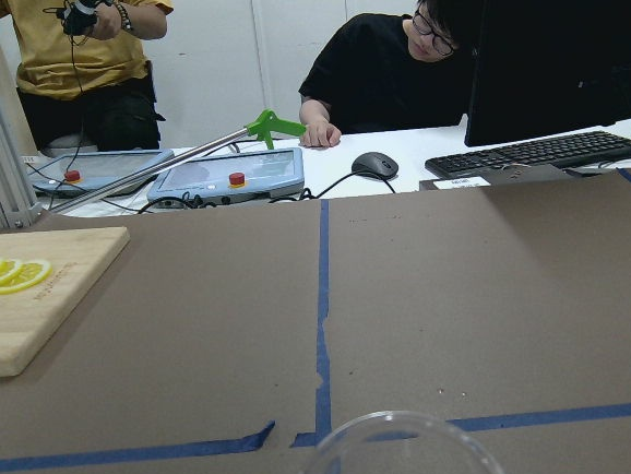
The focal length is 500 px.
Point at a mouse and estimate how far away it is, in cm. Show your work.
Location: (372, 162)
Edges: (354, 161), (398, 168)
Span in pixels = sqrt((398 - 354)^2 + (168 - 161)^2) = 45 px
True span: about 9.1 cm
Distance = focal length * true span / span in pixels = 500 * 9.1 / 45 = 101.1 cm
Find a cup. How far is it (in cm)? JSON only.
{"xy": [394, 458], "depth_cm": 30.1}
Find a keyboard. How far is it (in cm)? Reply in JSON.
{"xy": [583, 149], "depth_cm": 104.2}
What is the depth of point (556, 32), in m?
0.673
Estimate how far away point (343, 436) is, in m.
0.316
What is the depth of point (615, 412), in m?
0.325
